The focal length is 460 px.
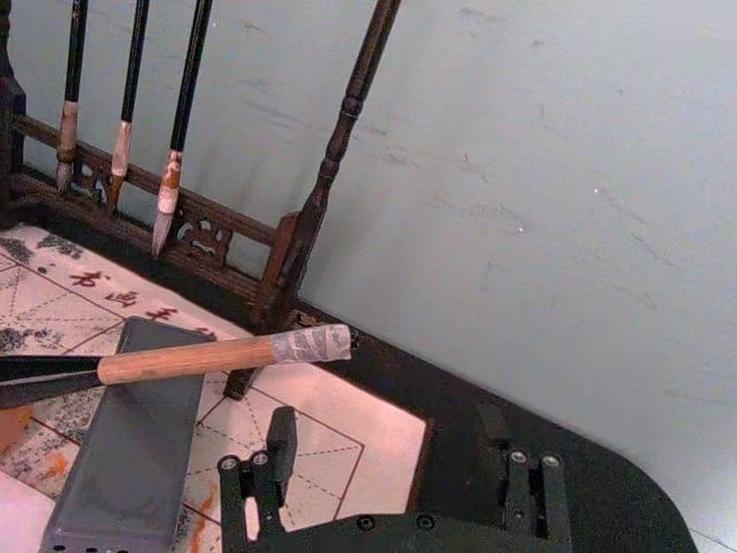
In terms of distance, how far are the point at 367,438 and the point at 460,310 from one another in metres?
0.15

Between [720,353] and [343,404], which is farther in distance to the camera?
[720,353]

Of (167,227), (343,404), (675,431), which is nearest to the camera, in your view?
(167,227)

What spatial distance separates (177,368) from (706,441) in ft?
1.49

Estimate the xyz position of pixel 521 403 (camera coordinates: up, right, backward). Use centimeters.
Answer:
(-12.3, 15.0, -43.7)

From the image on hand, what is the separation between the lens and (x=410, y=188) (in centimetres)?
39.2

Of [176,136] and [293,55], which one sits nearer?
[176,136]

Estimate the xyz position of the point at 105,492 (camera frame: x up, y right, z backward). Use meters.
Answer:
(-0.081, -0.098, -0.169)

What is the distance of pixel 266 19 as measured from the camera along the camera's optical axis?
1.232ft

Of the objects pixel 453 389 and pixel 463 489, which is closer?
pixel 463 489

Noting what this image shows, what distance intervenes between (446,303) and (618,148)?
0.19 meters

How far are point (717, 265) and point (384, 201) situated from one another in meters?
0.27

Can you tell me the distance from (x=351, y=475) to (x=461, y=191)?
0.24 metres

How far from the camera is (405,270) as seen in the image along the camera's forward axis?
0.42 meters

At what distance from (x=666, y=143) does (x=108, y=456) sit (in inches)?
15.62

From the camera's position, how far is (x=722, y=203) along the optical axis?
0.34m

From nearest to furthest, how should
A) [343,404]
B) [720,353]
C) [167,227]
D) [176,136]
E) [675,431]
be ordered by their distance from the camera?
[176,136] < [167,227] < [343,404] < [720,353] < [675,431]

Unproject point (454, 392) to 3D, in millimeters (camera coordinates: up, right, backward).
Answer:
(-105, 80, -412)

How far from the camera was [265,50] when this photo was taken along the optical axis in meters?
0.39

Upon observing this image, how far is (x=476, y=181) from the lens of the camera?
14.83 inches

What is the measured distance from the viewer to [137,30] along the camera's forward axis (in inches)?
10.80

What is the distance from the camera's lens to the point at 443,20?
341 mm

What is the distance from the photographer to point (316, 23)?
0.37 metres
